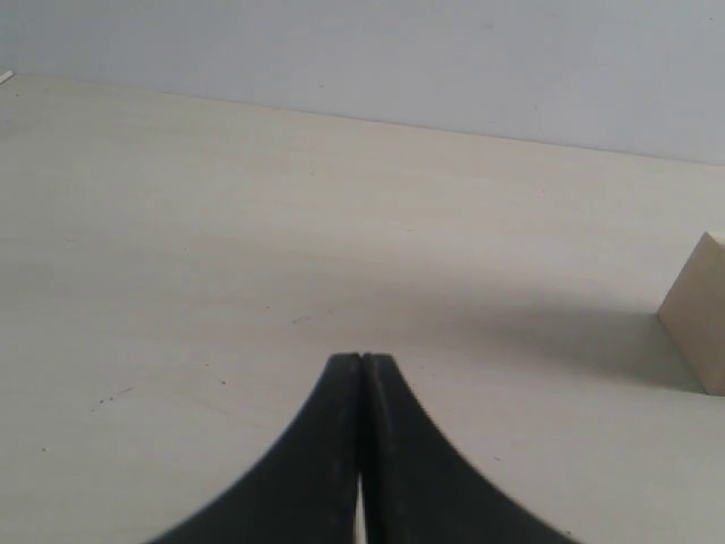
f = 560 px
Depth reading at point column 698, row 332? Answer in cm. Roughly is fine.
39 cm
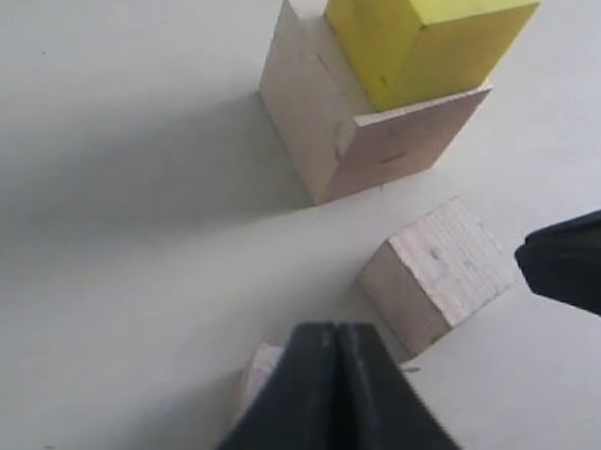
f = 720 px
Depth reading at point column 112, row 129? Answer in cm. Roughly is fine.
39 cm
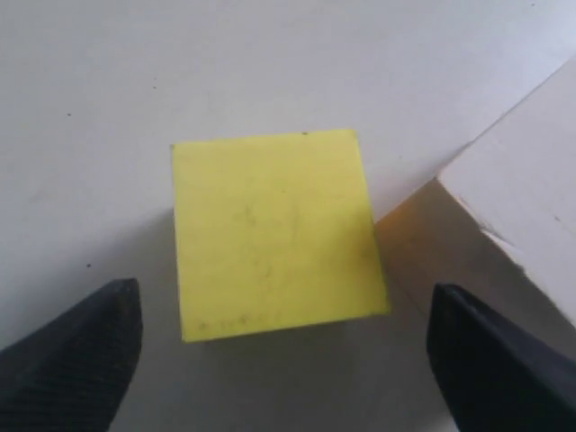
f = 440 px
Depth reading at point column 142, row 126? Answer in cm. Roughly is fine.
20 cm
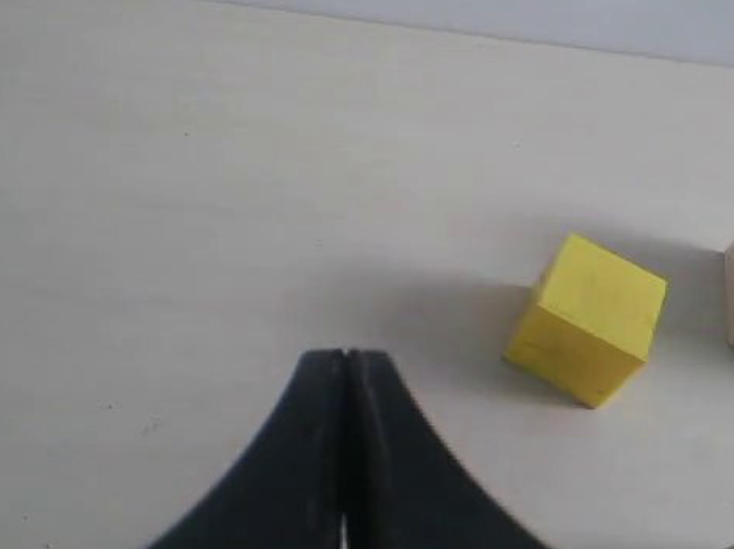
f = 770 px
Depth reading at point column 617, row 89? Answer in cm. Roughly is fine.
63 cm
